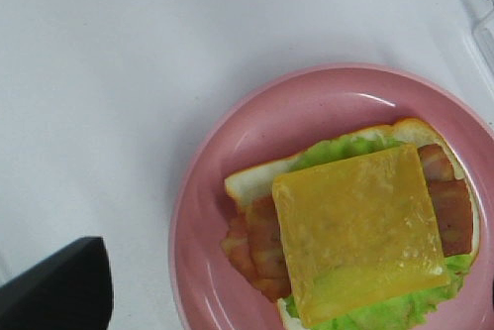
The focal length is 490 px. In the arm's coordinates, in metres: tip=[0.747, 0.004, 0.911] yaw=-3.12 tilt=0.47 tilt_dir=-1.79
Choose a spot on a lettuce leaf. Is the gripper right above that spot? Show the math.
Lettuce leaf: pixel (365, 329)
Where the gripper would land: (264, 222)
Gap right in the picture ≈ 0.057 m
Gap up in the picture ≈ -0.058 m
Picture right, in the arm's axes = (cos(yaw), sin(yaw)) = (cos(-3.12), sin(-3.12)) = (-1.000, -0.022)
Picture up, in the arm's axes = (-sin(yaw), cos(yaw)) = (0.022, -1.000)
Move = gap right × picture right + gap up × picture up = 0.057 × (-1.000, -0.022) + (-0.058) × (0.022, -1.000) = (-0.058, 0.057) m
Goal = tip + move = (0.747, 0.004) + (-0.058, 0.057) = (0.689, 0.061) m
Length of the move = √((-0.058)² + 0.057²) = 0.081 m
Lined up (within 0.02 m)? 0.081 ≥ 0.02, so no
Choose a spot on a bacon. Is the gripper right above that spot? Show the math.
Bacon: pixel (448, 195)
Where the gripper would land: (264, 222)
Gap right in the picture ≈ 0.103 m
Gap up in the picture ≈ 0.015 m
Picture right, in the arm's axes = (cos(yaw), sin(yaw)) = (cos(-3.12), sin(-3.12)) = (-1.000, -0.022)
Picture up, in the arm's axes = (-sin(yaw), cos(yaw)) = (0.022, -1.000)
Move = gap right × picture right + gap up × picture up = 0.103 × (-1.000, -0.022) + 0.015 × (0.022, -1.000) = (-0.103, -0.017) m
Goal = tip + move = (0.747, 0.004) + (-0.103, -0.017) = (0.644, -0.013) m
Length of the move = √((-0.103)² + (-0.017)²) = 0.104 m
Lined up (within 0.02 m)? 0.104 ≥ 0.02, so no
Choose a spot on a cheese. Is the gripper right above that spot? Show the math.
Cheese: pixel (360, 241)
Where the gripper would land: (264, 222)
Gap right in the picture ≈ 0.052 m
Gap up in the picture ≈ -0.010 m
Picture right, in the arm's axes = (cos(yaw), sin(yaw)) = (cos(-3.12), sin(-3.12)) = (-1.000, -0.022)
Picture up, in the arm's axes = (-sin(yaw), cos(yaw)) = (0.022, -1.000)
Move = gap right × picture right + gap up × picture up = 0.052 × (-1.000, -0.022) + (-0.010) × (0.022, -1.000) = (-0.052, 0.009) m
Goal = tip + move = (0.747, 0.004) + (-0.052, 0.009) = (0.695, 0.013) m
Length of the move = √((-0.052)² + 0.009²) = 0.053 m
Lined up (within 0.02 m)? 0.053 ≥ 0.02, so no
